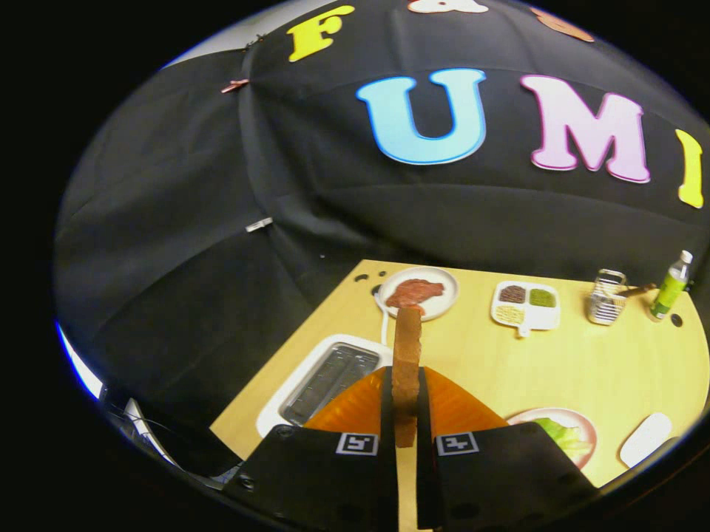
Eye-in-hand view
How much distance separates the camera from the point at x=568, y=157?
roughly 34.2 centimeters

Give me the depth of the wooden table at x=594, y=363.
roughly 24.6 centimeters

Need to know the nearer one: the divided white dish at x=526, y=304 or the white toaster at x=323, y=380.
the white toaster

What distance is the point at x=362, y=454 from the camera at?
roughly 5.5 centimeters

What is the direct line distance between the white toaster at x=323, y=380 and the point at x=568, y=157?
roughly 69.6 centimeters

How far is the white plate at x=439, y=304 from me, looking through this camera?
roughly 54.0 centimeters

